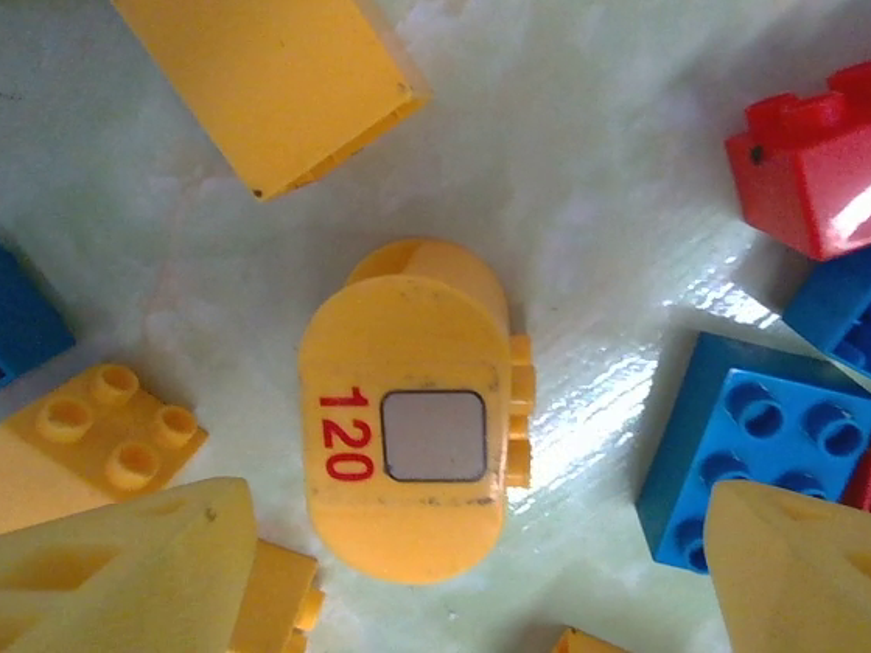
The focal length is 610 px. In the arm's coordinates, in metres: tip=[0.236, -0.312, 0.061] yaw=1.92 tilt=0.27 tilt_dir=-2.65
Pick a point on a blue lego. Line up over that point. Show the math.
Blue lego: at (767, 415)
Spot straight below the gripper: (482, 426)
Error right in the picture ≈ 0.058 m
Error up in the picture ≈ -0.004 m
Picture right, in the arm's axes = (cos(yaw), sin(yaw)) = (cos(1.92), sin(1.92)) = (-0.342, 0.940)
Picture up, in the arm's axes = (-sin(yaw), cos(yaw)) = (-0.940, -0.342)
Move = error right × picture right + error up × picture up = 0.058 × (-0.342, 0.940) + (-0.004) × (-0.940, -0.342) = (-0.016, 0.056) m
New position = tip + move = (0.236, -0.312) + (-0.016, 0.056) = (0.220, -0.256) m
Distance to move = √((-0.016)² + 0.056²) = 0.058 m
Lined up before moving (within 0.02 m)? 0.058 ≥ 0.02, so no
